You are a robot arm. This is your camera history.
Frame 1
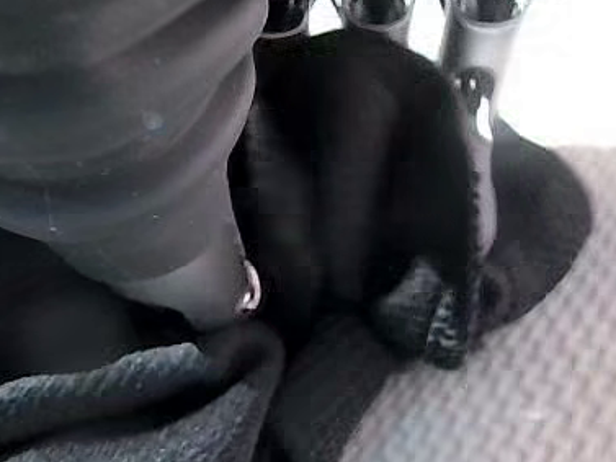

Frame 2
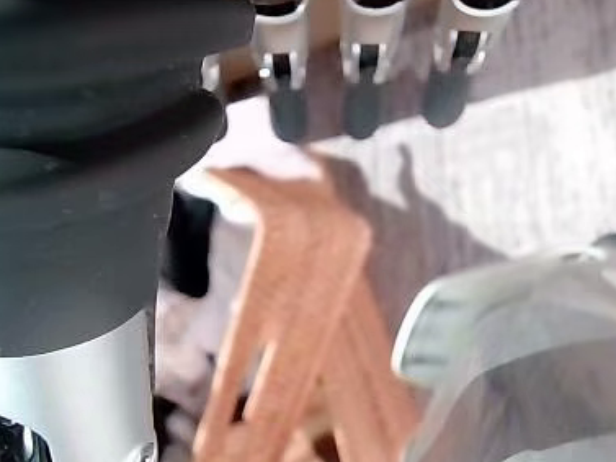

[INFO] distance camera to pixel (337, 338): 45.1 centimetres.
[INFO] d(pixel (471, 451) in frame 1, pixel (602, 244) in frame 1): 5.5 centimetres.
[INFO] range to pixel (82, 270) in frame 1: 6.5 centimetres.
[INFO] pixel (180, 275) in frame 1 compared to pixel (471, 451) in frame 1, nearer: Pixel (180, 275) in frame 1.
